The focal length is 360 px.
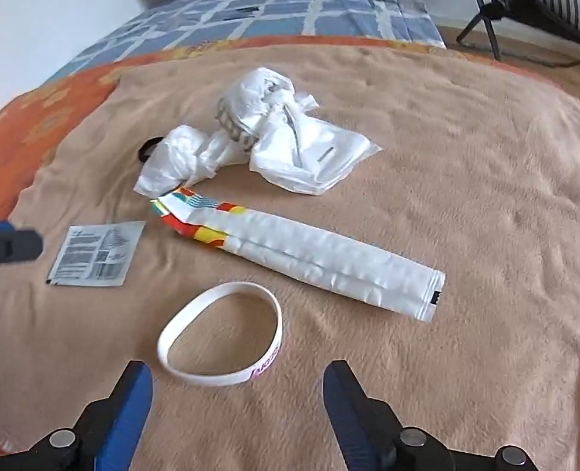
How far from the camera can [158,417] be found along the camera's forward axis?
0.555ft

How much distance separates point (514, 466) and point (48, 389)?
25.0 cm

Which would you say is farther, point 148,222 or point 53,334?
point 148,222

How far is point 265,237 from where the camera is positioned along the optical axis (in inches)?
8.88

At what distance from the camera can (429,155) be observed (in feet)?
0.912

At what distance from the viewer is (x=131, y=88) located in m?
0.439

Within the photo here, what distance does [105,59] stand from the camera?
0.723 meters

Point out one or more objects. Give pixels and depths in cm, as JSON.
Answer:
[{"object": "beige fuzzy blanket", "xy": [509, 267], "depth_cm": 20.9}, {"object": "white rubber wristband", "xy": [219, 335], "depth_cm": 19.6}, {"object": "crumpled white plastic bag", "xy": [262, 136], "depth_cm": 25.3}]

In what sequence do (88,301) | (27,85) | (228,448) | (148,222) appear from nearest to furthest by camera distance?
(228,448)
(88,301)
(148,222)
(27,85)

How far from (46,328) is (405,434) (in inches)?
9.59

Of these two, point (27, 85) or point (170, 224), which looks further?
point (27, 85)

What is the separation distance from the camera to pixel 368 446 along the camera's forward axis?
7.3 centimetres

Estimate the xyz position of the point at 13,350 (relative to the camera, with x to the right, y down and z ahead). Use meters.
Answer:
(-0.203, 0.082, 0.200)

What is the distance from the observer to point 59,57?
82.3cm

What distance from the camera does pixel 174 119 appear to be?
1.153 ft

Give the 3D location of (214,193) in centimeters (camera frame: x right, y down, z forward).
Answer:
(-5.7, -3.3, 27.3)

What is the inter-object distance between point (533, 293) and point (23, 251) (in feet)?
0.989

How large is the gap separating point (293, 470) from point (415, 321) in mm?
103
